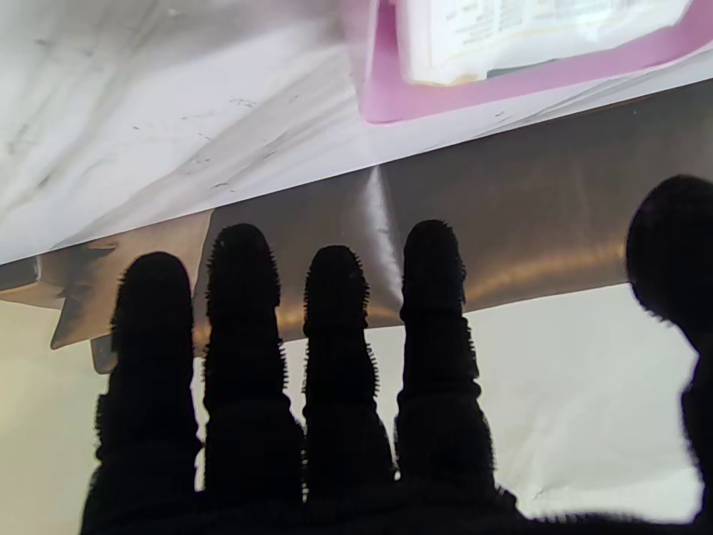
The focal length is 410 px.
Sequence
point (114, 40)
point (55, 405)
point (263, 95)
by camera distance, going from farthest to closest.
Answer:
point (55, 405), point (263, 95), point (114, 40)

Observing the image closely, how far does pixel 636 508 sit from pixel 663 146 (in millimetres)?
360

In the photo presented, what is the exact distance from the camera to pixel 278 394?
0.292ft

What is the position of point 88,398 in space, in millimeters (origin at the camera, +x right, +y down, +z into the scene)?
(-321, 157, 465)

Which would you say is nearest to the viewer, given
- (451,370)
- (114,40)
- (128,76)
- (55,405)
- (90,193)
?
(451,370)

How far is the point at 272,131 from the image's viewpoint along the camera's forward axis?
1.009 feet

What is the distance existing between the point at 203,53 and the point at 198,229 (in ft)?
1.01

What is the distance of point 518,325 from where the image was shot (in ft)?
1.40

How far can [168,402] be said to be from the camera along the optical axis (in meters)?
0.09

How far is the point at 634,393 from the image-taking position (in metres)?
0.41

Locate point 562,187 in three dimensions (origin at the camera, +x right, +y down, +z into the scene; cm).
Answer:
(21.5, -8.3, 43.6)

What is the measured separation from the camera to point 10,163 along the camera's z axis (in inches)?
10.07

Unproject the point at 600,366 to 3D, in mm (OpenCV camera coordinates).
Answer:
(242, 99, 415)

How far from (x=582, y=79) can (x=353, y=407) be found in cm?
19.1

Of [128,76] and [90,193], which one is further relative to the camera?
[90,193]

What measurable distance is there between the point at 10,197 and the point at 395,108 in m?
0.32

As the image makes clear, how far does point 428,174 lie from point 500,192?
7.7 centimetres

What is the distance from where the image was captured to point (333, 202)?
1.516 ft

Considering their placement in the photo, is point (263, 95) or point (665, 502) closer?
point (263, 95)

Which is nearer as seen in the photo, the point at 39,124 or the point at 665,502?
the point at 39,124

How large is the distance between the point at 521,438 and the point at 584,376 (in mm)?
88

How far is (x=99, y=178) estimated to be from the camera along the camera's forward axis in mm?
314

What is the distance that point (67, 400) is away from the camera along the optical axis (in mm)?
468
